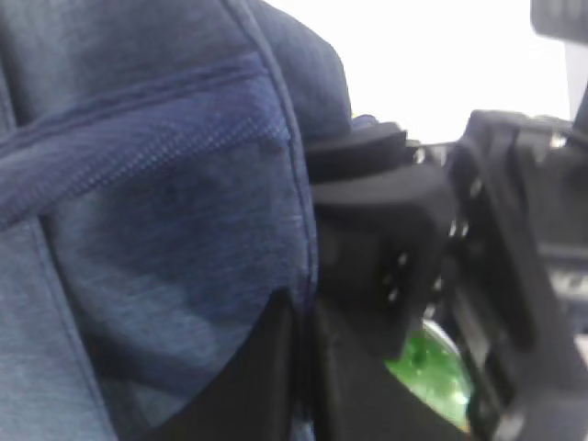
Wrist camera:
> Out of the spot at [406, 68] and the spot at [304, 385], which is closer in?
The spot at [304, 385].
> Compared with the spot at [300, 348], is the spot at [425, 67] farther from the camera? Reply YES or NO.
YES.
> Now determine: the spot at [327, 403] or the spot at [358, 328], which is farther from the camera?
The spot at [358, 328].
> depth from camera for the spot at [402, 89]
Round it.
0.47 metres.
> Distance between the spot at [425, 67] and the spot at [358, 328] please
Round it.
0.42 metres.
